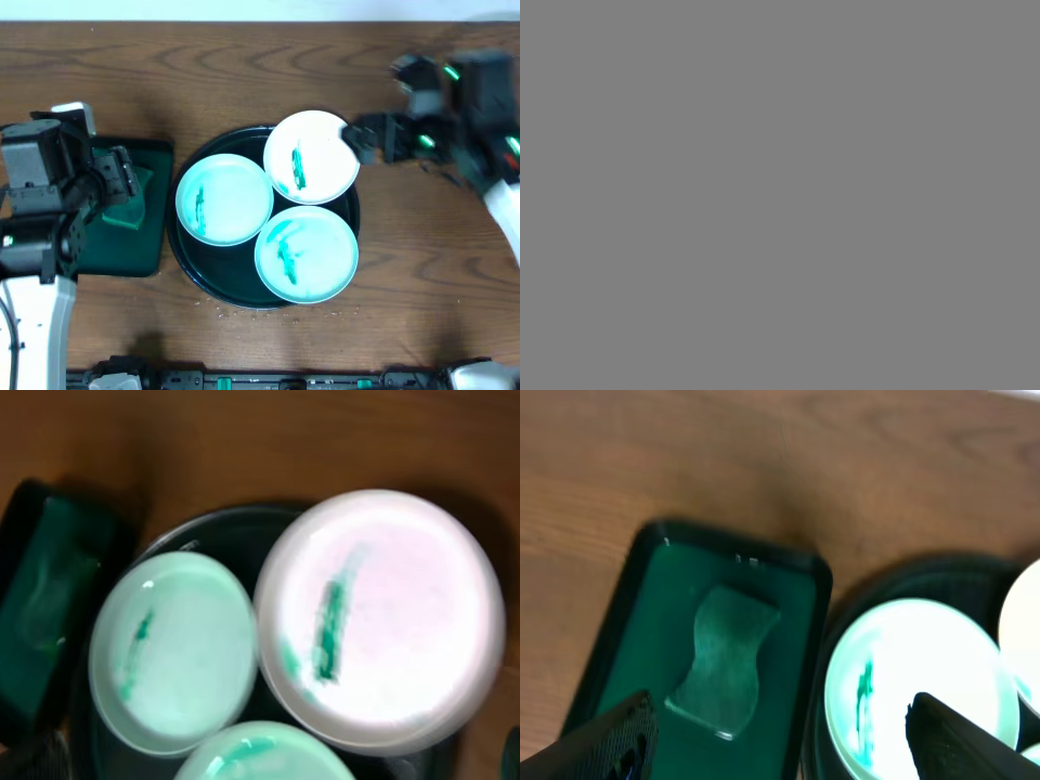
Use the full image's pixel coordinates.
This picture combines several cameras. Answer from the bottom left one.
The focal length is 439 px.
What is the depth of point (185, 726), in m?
0.403
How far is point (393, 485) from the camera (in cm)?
36.8
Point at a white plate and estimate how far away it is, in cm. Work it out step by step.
Position in the image: (387, 620)
Opposite edges: (365, 489), (397, 755)
Size in the image = √((397 - 365)² + (755 - 489)²) = 268 px
Real size ≈ 19.1 cm
Depth = focal length × real size / size in the image = 439 × 19.1 / 268 = 31.3 cm
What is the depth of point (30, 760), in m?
0.081
